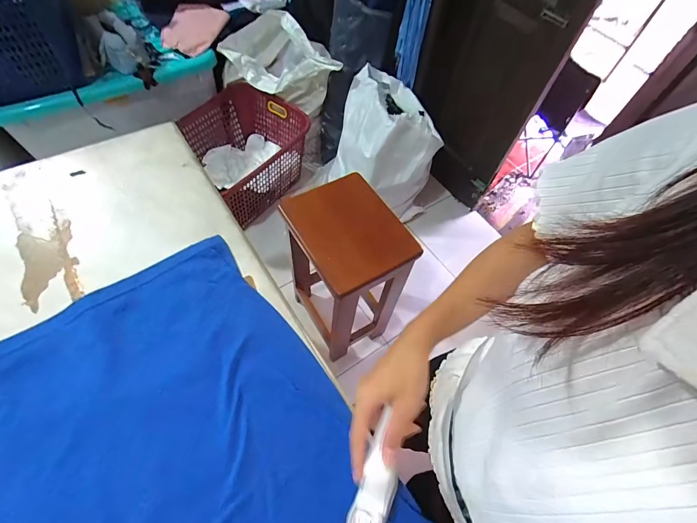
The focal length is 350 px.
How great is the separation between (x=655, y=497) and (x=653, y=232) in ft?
0.386

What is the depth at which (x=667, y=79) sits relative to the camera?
45.72 inches

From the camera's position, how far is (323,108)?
1.473m

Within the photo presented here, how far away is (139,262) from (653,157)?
21.69 inches

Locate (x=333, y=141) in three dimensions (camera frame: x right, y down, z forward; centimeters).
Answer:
(-7.0, -54.3, 158.2)

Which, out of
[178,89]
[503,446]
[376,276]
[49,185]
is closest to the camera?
[503,446]

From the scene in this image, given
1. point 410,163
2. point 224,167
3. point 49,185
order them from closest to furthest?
1. point 49,185
2. point 410,163
3. point 224,167

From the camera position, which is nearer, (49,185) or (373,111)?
(49,185)

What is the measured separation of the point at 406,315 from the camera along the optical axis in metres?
1.279

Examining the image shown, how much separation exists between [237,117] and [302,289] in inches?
34.55

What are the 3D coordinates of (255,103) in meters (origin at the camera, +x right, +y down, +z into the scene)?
(-0.396, -0.672, 1.483)

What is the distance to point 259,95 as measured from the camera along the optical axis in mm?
1445

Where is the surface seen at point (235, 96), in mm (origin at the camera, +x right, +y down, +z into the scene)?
(-478, -699, 1478)

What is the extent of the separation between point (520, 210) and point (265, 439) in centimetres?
175.0

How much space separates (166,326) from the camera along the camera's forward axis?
43.2 cm

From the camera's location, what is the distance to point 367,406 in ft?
1.060

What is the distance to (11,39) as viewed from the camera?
1.039 meters

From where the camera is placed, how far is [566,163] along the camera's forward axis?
310 millimetres

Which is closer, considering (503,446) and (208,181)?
(503,446)

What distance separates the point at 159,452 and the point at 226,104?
1462 millimetres

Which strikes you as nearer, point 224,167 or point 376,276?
point 376,276

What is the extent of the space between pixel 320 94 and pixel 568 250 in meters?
1.408

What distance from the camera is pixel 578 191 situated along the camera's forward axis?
282mm
